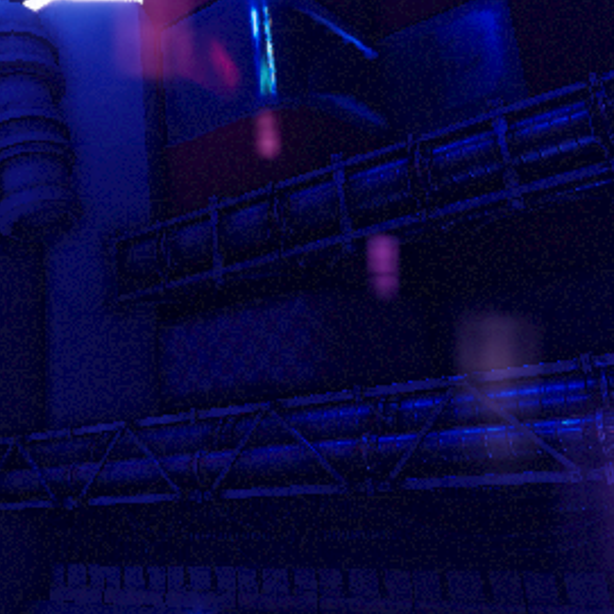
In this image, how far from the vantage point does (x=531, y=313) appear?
1061 inches

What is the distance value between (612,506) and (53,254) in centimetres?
2037

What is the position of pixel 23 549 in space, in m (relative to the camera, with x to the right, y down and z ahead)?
(-9.16, 7.57, 25.26)

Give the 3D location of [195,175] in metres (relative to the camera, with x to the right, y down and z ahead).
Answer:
(-4.25, -5.18, 27.41)

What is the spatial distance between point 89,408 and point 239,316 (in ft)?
20.6

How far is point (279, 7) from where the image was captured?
86.8 ft

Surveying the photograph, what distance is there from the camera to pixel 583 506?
16281 mm

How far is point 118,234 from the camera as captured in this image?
26.8m

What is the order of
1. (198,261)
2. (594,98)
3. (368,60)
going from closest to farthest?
(594,98) → (198,261) → (368,60)

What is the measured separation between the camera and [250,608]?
19.8m

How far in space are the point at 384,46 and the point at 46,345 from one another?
63.3ft

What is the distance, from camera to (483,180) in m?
19.3

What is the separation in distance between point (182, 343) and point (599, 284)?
48.8 ft

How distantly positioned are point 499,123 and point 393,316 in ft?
33.4

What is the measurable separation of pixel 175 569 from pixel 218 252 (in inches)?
362

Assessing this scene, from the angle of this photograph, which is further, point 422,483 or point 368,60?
point 368,60

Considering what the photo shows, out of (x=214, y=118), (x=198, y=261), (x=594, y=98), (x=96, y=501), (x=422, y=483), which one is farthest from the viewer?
(x=214, y=118)

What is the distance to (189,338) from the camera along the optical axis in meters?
26.2

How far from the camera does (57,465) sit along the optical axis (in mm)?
23902

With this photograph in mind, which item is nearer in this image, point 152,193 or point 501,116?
point 501,116

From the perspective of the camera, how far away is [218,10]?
27485mm

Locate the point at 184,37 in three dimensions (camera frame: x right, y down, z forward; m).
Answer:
(-5.04, -11.20, 28.53)

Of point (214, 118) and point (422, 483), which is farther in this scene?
point (214, 118)
